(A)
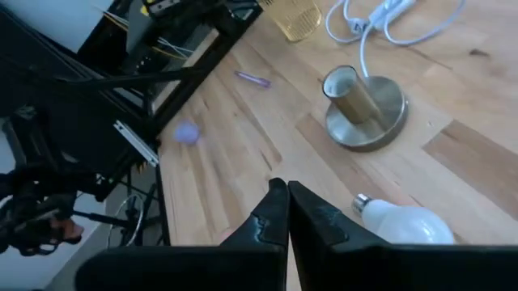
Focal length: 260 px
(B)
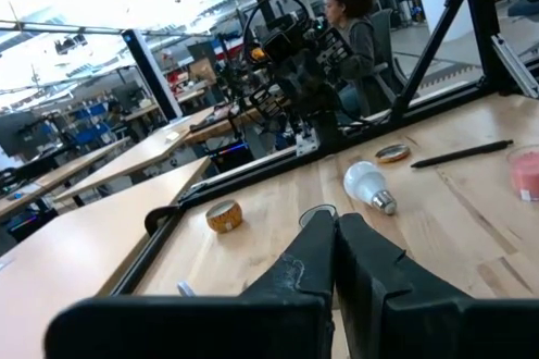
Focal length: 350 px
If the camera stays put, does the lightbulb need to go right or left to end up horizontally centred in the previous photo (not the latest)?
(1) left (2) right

1

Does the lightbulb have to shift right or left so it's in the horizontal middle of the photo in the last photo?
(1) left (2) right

1

